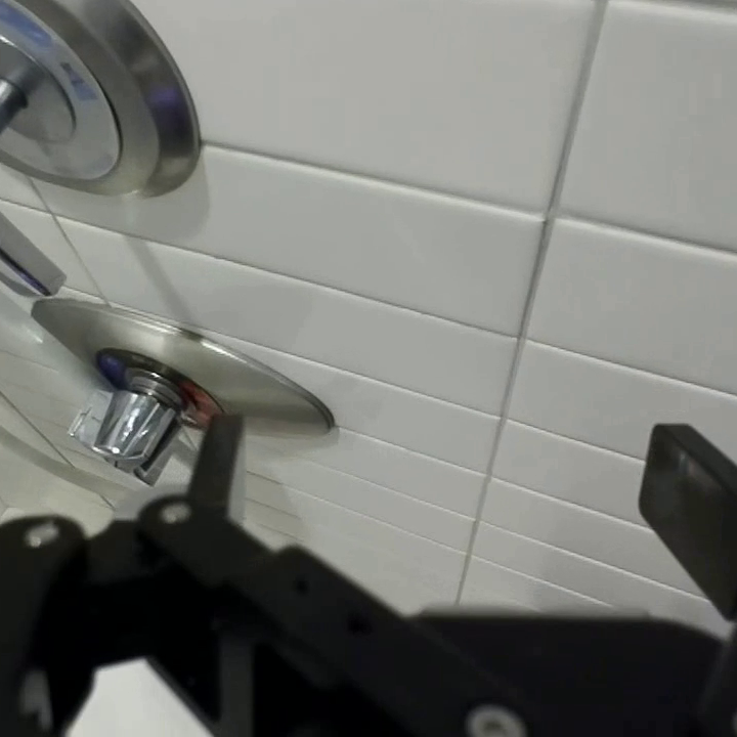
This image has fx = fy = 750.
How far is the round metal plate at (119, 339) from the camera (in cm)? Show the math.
True size ≈ 18.9 cm
Opposite edges: (35, 305), (316, 434)
Apparent size = √((316 - 35)² + (434 - 305)²) = 309 px
Distance from the camera = focal length × true size / apparent size = 750 × 18.9 / 309 = 45.9 cm
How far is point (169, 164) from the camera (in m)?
0.279
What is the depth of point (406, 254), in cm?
28.2
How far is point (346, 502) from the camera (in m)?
0.554
